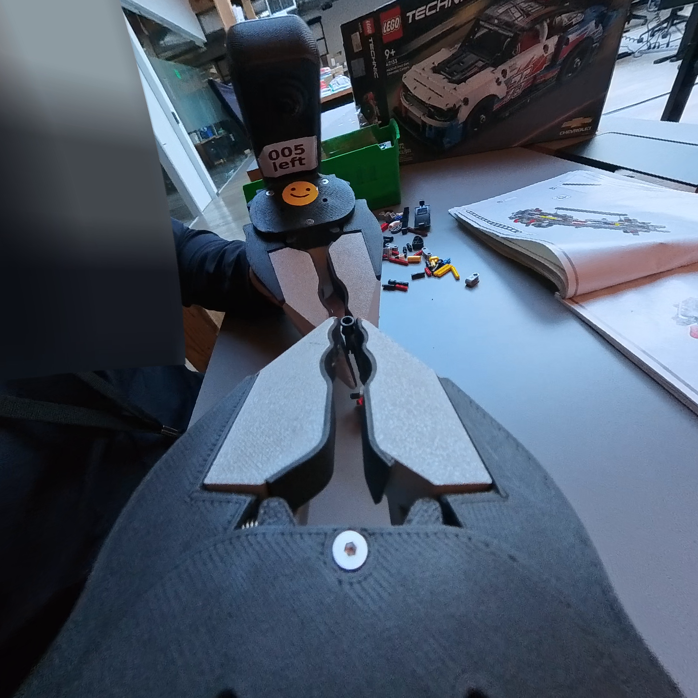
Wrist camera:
Operator: I need the actual distance from the point at [203, 204] to the point at [158, 616], not the on-screen one. I need it in cm.
Robot: 526.2
Operator: I need the actual distance from the point at [5, 556] to the point at [55, 624], not the on-screen one. I need it in cm.
Robot: 7.5
Operator: I need the actual distance from the point at [290, 491] to the point at [162, 401], not the on-screen one. I need it in cm.
Robot: 32.1
